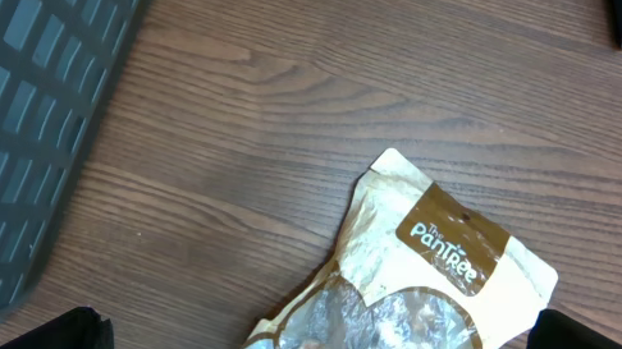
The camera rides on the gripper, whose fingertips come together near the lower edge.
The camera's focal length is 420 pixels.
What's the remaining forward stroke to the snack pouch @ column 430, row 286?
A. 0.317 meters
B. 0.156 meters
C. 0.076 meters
B. 0.156 meters

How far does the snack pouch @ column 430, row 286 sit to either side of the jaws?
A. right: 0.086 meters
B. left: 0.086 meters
A. right: 0.086 meters

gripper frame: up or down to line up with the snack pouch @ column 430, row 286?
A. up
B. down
B. down

